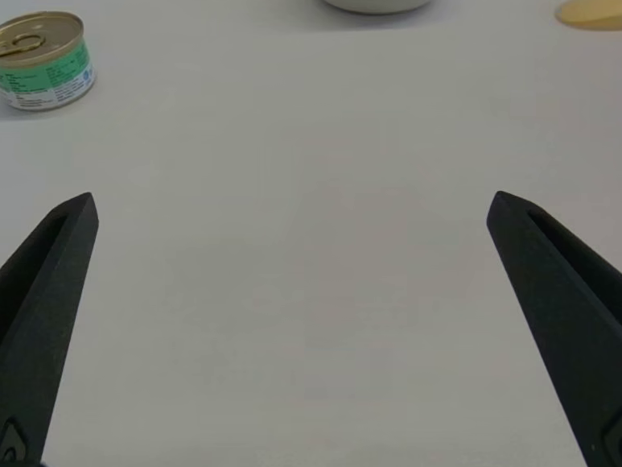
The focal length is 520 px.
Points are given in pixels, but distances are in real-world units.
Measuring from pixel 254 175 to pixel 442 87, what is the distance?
0.449 ft

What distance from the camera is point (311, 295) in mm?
229

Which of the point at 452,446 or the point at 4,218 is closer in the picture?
the point at 452,446

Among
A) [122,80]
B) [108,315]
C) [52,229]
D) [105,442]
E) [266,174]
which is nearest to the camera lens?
[52,229]

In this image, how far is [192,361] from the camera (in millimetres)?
207

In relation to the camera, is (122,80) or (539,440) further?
(122,80)

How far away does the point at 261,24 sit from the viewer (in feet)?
1.278

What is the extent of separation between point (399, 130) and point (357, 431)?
0.578 feet

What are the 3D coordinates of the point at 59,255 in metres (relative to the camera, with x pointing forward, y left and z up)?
(0.093, 0.048, -0.004)

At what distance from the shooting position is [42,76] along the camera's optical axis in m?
0.299

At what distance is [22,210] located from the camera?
0.851ft

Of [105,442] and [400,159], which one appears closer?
[105,442]

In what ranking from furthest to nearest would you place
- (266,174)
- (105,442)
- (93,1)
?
(93,1) > (266,174) > (105,442)

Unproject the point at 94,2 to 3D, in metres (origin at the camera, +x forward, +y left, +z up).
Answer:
(0.423, 0.186, 0.199)

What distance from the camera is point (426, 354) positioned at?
212mm

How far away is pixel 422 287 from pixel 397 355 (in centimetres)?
3.6

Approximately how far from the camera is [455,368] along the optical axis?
0.208 m

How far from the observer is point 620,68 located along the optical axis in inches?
13.47

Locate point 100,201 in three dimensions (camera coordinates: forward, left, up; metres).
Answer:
(0.265, 0.112, 0.017)

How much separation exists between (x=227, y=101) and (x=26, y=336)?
266 mm

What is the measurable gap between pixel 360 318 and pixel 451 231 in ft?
0.218

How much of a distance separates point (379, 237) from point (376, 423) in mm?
89

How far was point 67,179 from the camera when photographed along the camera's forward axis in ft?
0.907
